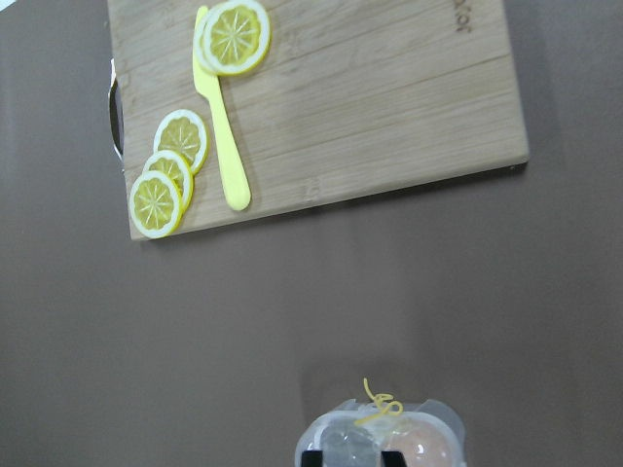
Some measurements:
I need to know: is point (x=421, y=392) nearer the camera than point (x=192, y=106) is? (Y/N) Y
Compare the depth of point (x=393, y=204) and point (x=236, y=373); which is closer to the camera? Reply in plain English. Closer: point (x=393, y=204)
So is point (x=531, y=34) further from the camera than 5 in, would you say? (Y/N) Y
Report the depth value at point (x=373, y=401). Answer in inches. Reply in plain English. Approximately 12.9 in.
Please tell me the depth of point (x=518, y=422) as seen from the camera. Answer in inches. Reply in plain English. Its depth is about 11.2 in.
